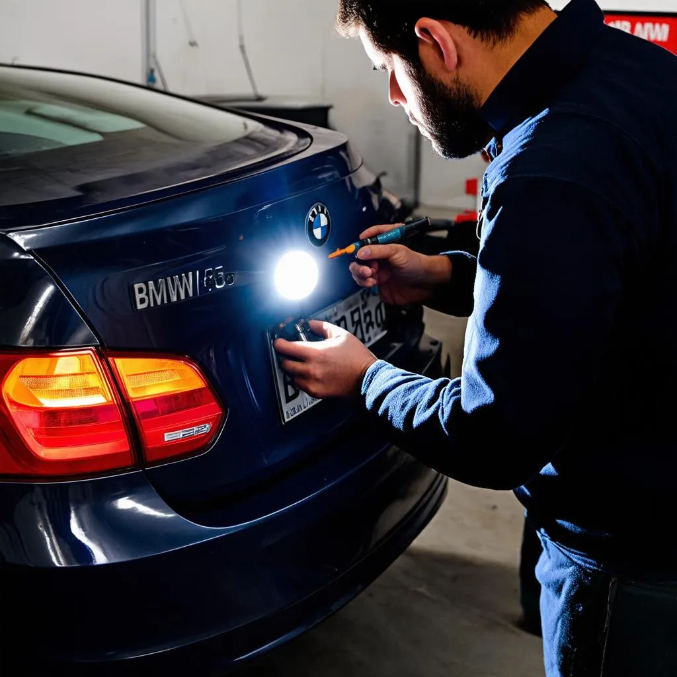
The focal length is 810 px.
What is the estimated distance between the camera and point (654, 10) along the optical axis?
3.88 metres

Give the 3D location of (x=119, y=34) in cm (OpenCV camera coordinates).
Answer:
(-174, -242, 645)

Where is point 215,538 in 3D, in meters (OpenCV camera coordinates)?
(-0.19, 0.31, 1.28)

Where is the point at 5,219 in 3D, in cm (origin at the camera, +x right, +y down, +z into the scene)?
(-51, -18, 123)

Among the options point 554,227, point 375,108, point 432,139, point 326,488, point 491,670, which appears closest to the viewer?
point 554,227

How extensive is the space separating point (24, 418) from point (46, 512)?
14cm

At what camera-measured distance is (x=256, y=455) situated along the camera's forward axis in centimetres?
139

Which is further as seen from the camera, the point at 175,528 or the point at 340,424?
the point at 340,424

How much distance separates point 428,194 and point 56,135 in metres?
4.75

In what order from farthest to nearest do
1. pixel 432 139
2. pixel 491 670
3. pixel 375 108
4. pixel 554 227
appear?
pixel 375 108 > pixel 491 670 > pixel 432 139 > pixel 554 227

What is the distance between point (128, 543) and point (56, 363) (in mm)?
289

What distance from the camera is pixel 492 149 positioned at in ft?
4.06

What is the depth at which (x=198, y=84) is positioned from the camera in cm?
666

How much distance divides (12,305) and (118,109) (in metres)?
0.96

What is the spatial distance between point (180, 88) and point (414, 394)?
609cm

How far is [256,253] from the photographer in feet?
4.51

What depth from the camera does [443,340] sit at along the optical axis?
3781 millimetres

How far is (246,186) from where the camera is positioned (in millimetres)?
1411

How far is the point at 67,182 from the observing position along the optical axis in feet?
4.66

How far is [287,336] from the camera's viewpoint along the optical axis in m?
1.43

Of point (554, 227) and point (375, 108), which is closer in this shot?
point (554, 227)

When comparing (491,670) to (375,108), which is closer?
(491,670)

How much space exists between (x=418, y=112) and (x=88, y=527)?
78cm
